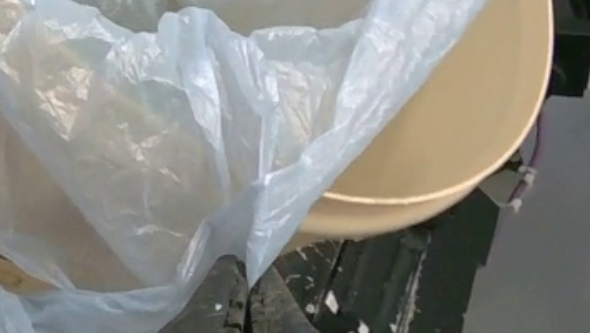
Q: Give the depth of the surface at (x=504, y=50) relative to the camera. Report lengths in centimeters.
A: Roughly 27.0 cm.
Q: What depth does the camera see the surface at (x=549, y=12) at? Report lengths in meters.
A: Close to 0.273 m.
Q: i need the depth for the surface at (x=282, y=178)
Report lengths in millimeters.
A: Approximately 125 mm.
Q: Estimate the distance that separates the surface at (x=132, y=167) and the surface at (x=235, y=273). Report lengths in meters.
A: 0.027 m
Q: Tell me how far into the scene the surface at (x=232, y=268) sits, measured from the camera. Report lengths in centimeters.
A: Approximately 13.1 cm.
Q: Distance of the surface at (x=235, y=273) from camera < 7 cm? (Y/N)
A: N
